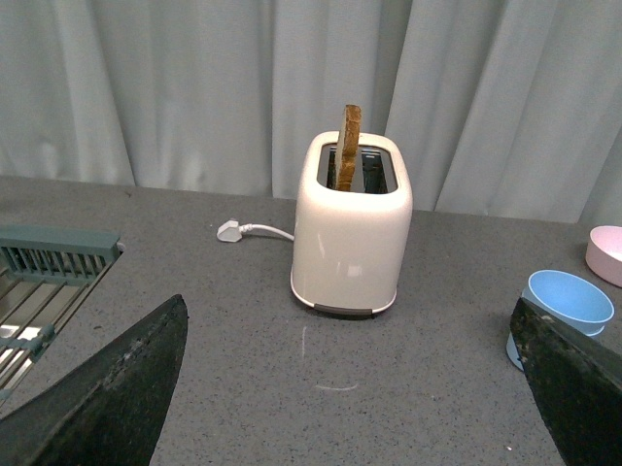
Operator: Is the cup near (565, 295) at a distance of less than 20 cm from the tips of the gripper fingers? True or false?
Robot: false
